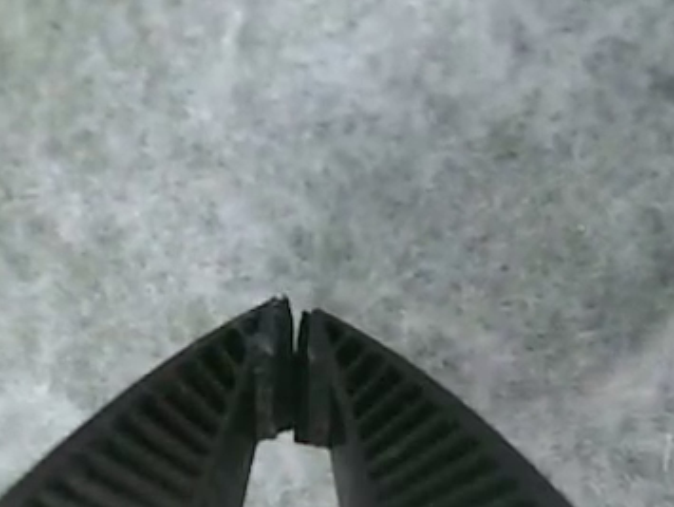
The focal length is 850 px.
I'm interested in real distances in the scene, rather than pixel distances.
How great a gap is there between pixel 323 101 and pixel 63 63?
3.7 centimetres

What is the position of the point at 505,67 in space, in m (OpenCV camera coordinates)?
(0.024, -0.027, 0.120)

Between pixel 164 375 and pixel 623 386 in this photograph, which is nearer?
pixel 164 375

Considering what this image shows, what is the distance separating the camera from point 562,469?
140 mm

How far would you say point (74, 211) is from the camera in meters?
0.128

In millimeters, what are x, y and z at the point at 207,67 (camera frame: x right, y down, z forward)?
(-18, -26, 121)

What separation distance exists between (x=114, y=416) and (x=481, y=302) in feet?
0.187

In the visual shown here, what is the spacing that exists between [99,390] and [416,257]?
5.4cm

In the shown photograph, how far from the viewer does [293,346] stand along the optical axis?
0.434 ft

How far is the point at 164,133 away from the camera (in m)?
0.124

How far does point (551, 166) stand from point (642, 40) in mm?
22

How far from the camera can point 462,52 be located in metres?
0.120

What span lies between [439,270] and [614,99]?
0.036 meters

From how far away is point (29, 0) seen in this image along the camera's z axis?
0.388 feet

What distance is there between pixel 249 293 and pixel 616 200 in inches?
2.23

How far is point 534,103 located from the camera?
12.2cm

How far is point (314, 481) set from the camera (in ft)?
0.460

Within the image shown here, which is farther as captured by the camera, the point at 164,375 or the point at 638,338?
the point at 638,338

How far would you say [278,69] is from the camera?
0.121m

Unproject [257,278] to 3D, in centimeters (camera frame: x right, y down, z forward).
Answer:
(-1.2, 0.4, 13.1)
